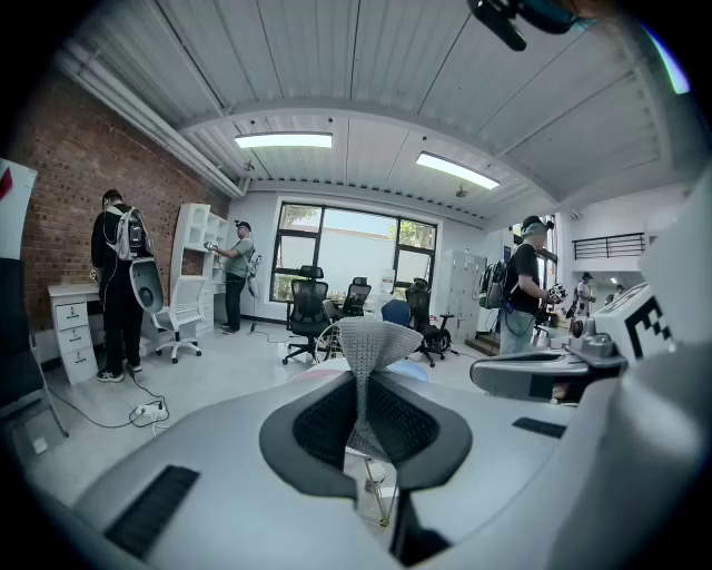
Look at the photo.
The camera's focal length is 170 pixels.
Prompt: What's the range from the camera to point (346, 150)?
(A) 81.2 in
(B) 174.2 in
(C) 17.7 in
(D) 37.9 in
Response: (A)

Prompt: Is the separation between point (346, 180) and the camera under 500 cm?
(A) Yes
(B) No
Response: (A)

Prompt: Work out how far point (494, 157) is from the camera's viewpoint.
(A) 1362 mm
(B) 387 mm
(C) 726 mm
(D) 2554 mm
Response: (A)

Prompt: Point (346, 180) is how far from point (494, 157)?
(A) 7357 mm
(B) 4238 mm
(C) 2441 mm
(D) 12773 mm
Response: (C)

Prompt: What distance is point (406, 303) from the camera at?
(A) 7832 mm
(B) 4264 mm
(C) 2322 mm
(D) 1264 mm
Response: (C)

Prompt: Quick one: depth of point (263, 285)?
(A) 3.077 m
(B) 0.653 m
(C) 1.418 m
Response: (A)

